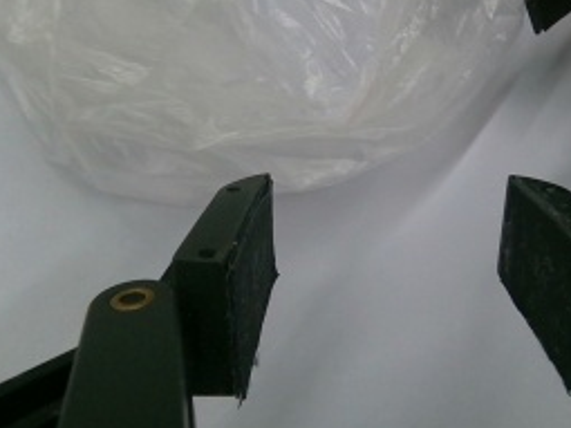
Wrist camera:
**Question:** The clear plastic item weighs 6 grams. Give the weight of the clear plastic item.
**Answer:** 6 grams

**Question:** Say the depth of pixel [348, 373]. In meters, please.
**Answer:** 0.156

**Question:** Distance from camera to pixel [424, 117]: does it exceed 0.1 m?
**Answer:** Yes

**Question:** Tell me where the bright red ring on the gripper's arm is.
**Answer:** The ring is brass-coloured, not red; it's at the lower left.

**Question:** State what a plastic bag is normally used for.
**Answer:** It is normally used for holding, carrying or protecting things.

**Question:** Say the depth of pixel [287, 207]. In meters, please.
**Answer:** 0.180

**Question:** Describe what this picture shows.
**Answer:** A black gripper's open jaws are in front of a crinkled, translucent plastic bag on a plain pale surface.

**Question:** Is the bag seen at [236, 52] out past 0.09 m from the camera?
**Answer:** Yes

